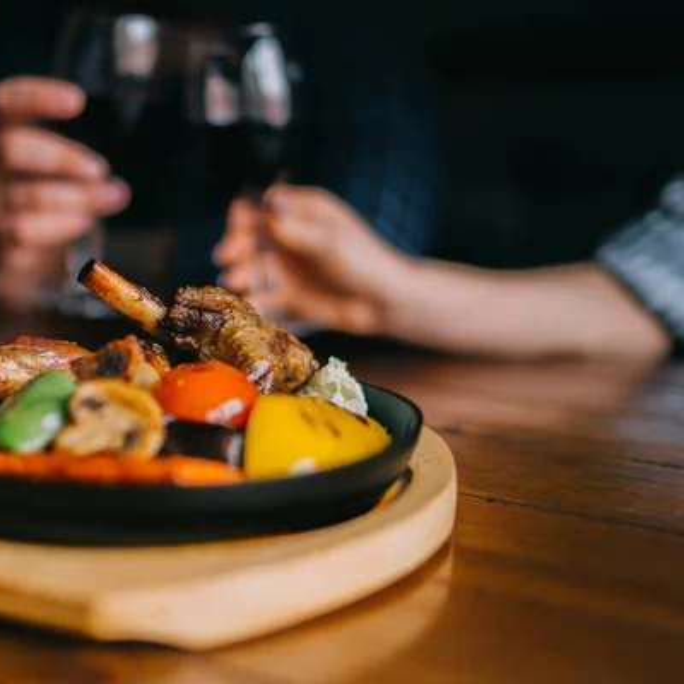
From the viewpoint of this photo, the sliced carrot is 68 centimetres away.
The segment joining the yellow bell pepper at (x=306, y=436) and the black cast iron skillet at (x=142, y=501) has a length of 9 centimetres.
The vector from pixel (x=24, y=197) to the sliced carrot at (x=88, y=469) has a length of 74 centimetres.
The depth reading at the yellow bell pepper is 72 centimetres.
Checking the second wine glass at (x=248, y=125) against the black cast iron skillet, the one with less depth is the black cast iron skillet.
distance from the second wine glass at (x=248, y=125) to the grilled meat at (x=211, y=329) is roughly 44 centimetres
